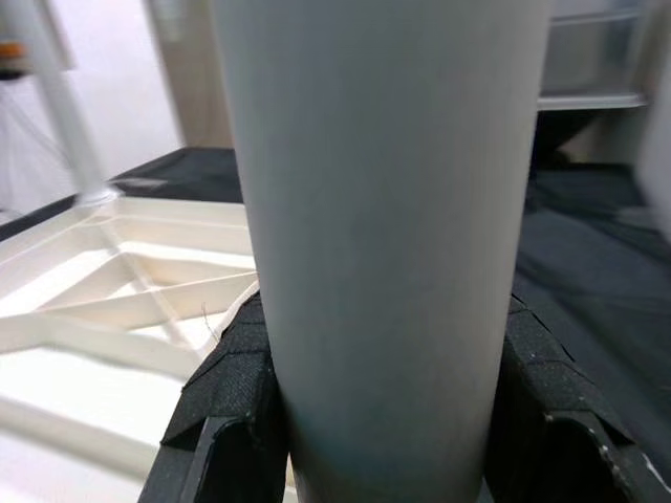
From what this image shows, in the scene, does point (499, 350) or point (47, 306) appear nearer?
point (499, 350)

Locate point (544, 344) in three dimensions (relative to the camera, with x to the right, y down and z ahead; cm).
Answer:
(3.3, 1.6, 6.7)

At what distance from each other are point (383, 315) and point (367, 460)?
0.024 m

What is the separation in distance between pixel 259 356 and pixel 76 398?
0.234 meters

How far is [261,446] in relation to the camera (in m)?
0.061

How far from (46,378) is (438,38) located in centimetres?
30.3

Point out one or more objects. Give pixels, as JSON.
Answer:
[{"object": "tube", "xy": [383, 210]}]

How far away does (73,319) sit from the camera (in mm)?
298

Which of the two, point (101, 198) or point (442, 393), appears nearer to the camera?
point (442, 393)

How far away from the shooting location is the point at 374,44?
0.143 feet

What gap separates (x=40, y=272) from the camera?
0.383 meters

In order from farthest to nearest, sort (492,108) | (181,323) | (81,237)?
(81,237), (181,323), (492,108)

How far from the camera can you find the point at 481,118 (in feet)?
0.159

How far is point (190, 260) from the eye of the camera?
1.238 feet

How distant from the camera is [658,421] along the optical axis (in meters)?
0.228

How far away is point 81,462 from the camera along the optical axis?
21.7 cm

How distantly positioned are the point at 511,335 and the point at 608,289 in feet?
1.043

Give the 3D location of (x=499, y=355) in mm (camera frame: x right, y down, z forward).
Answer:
(24, 16, 62)
